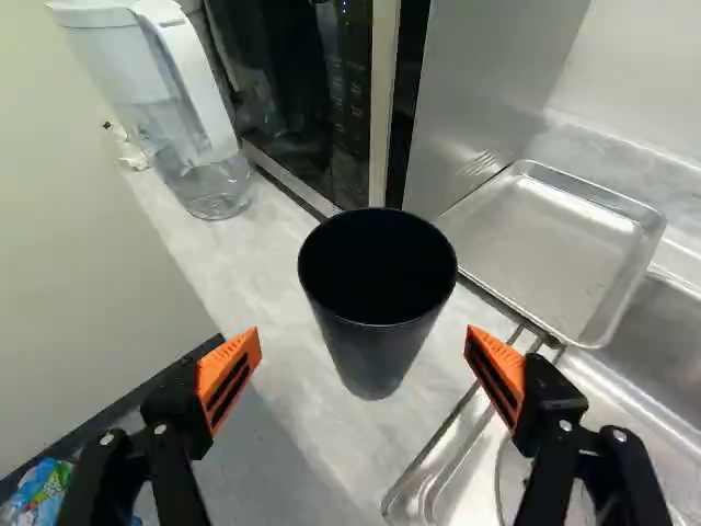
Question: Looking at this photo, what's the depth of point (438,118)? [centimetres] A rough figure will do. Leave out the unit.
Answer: 24

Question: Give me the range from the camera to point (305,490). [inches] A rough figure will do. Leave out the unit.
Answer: 35

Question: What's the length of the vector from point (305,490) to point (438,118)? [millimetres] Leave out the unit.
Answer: 1121

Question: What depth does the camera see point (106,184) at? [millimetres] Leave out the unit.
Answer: 644

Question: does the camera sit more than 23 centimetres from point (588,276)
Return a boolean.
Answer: true

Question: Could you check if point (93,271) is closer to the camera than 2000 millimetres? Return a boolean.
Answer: true

